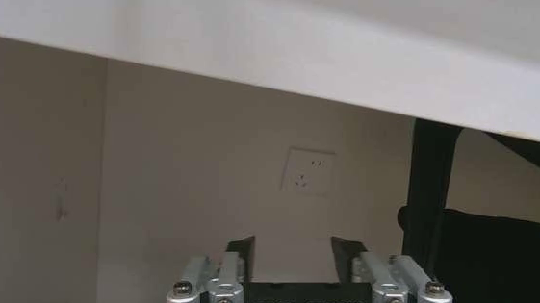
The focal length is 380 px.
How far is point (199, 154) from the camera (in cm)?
61.4
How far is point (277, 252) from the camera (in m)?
0.691
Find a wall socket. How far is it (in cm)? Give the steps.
Location: (307, 171)
Opposite edges: (283, 169), (332, 174)
Span in the image = sqrt((332 - 283)^2 + (174 - 169)^2) = 49 px
Real span: about 8.9 cm
Depth = focal length * real span / span in the image = 380 * 8.9 / 49 = 69.0 cm
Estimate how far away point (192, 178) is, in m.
0.624
